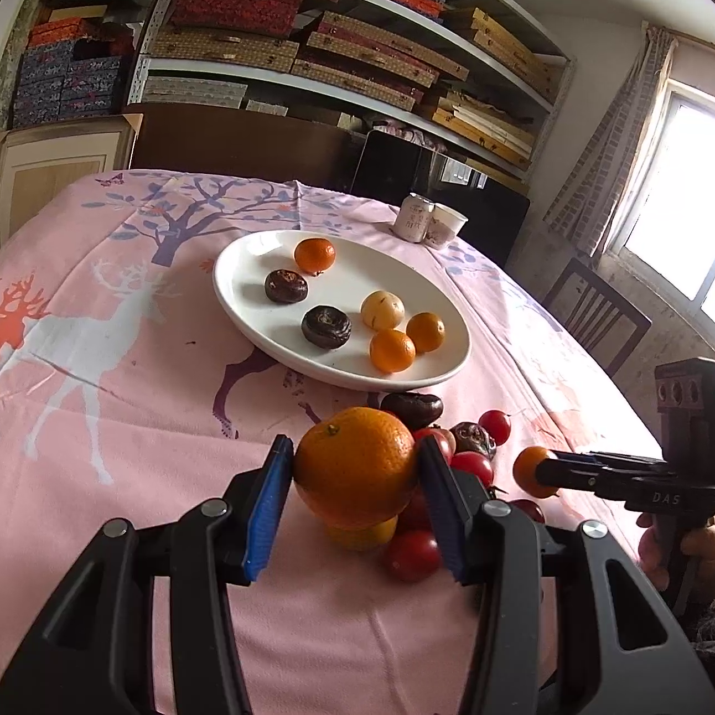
A graduated filter darkens the photo progressively toward its top edge. Which of the orange @ (354, 473) or the paper cup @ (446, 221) gets darkened more?
=> the paper cup
If the camera may only move in a straight line, which of the orange @ (354, 473) or the paper cup is the shorter trip to bump?
=> the orange
If a portrait-mode effect kept the foreground crisp and blurred the background, which of the orange @ (354, 473) or the paper cup would end up sharper?
=> the orange
